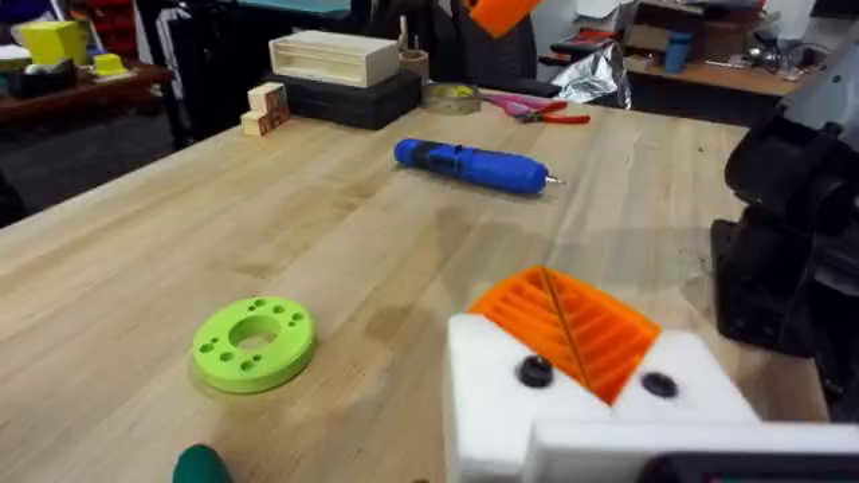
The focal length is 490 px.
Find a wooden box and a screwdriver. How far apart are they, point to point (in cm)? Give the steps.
Wooden box: pixel (329, 58), depth ≈ 78.1 cm
Screwdriver: pixel (505, 172), depth ≈ 59.1 cm
Offset in the image plane ≈ 32.7 cm
Depth offset = 78.1 - 59.1 = 19.0 cm
Straight-line distance = sqrt(offset in the image plane^2 + depth offset^2) = sqrt(32.7^2 + 19.0^2) = 37.8 cm
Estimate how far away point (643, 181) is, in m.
0.650
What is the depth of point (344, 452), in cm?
31.1
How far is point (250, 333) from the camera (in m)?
0.389
